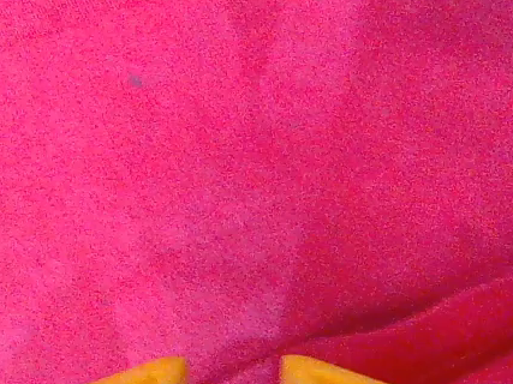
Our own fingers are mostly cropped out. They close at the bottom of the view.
[request] to point at the red cloth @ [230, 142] how must the gripper move in left right and up down
[reply] It needs 0.1 centimetres left and 3.8 centimetres up.
[request] Given the gripper's current pointing direction, how far ahead of the fingertips is the red cloth?
[reply] 3.2 centimetres.
